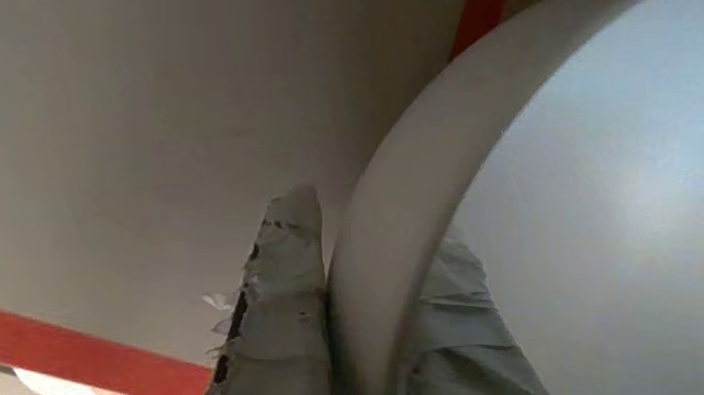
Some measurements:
**What depth would a depth sensor at the camera report for the point at 261,34?**
Its depth is about 6 inches.

**please estimate depth for the point at 80,153**
Roughly 5 inches.

**Find the depth of the point at 81,77.**
Roughly 5 inches.

**Checking: how far is the point at 293,115 from the point at 29,143?**
Estimated: 2 inches.

**Next, the distance between the point at 141,376 and the point at 81,77.**
I'd say 2 inches.

**what is distance of the point at 185,154 to the camera**
5 inches or so.

